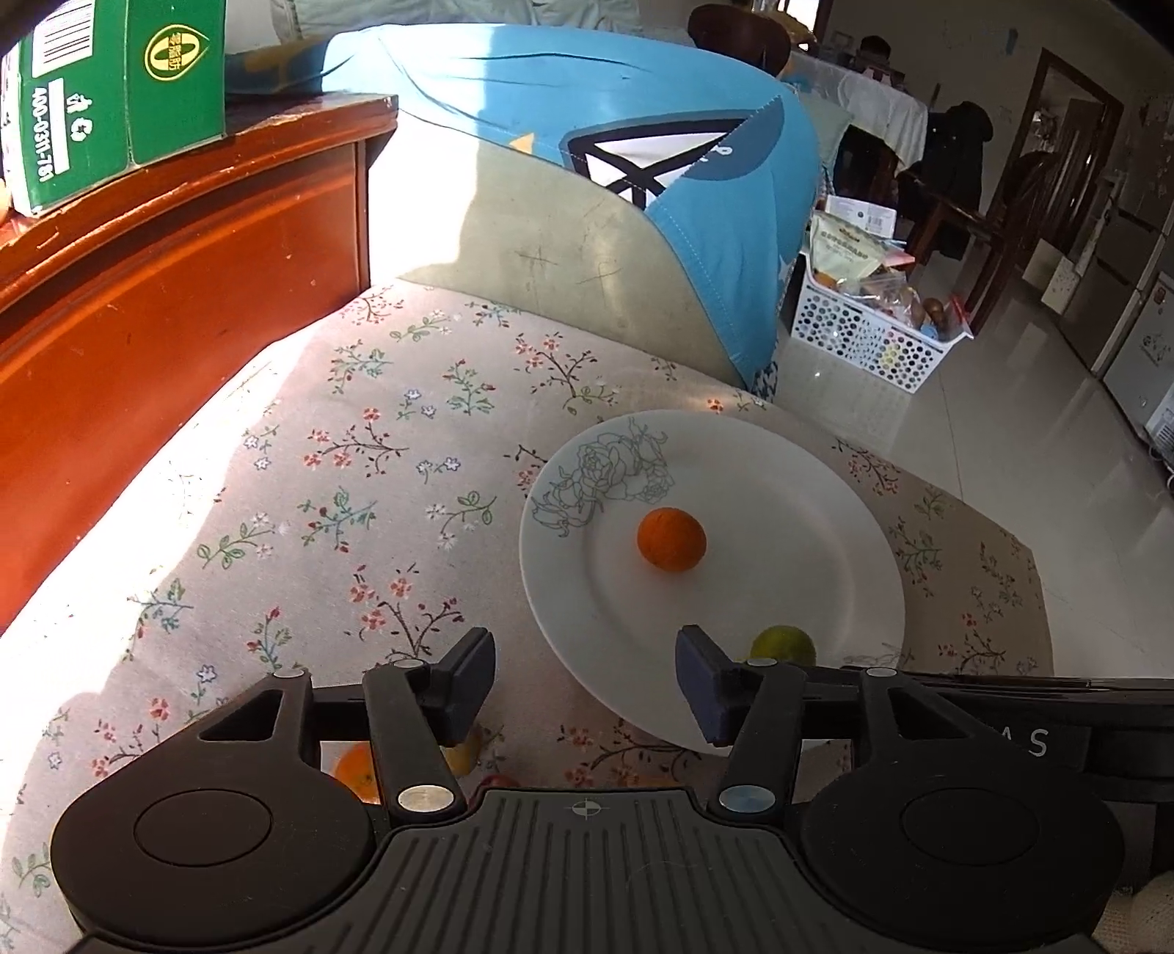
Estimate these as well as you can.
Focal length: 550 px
Would the small orange located at (671,540) make it through a 2.2 cm-wide passage?
1) Yes
2) No
2)

Distance of the wooden cabinet located at (184,278) from the lens?
1) 23.6 cm
2) 12.5 cm
3) 6.6 cm
4) 44.4 cm
1)

Which of the white plate located at (808,557) or the white basket located at (873,337) is the shorter distance from the camera?
1) the white plate
2) the white basket
1)

I'd like the distance from the camera to the blue cushion located at (587,118).
1) 28.1 cm
2) 8.3 cm
3) 15.2 cm
1)

